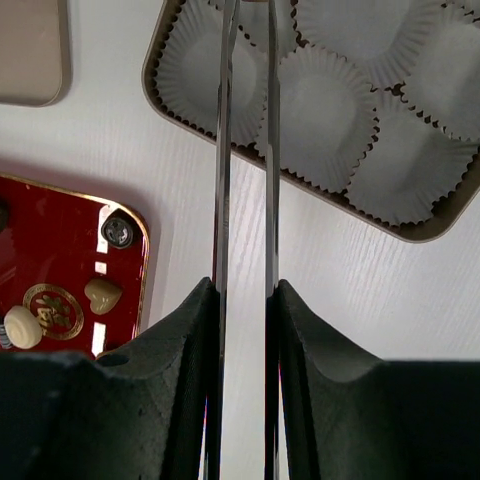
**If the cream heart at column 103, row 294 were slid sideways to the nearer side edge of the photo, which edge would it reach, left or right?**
left

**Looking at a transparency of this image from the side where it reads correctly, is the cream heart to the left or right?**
left

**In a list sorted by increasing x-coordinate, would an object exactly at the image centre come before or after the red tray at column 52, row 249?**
after

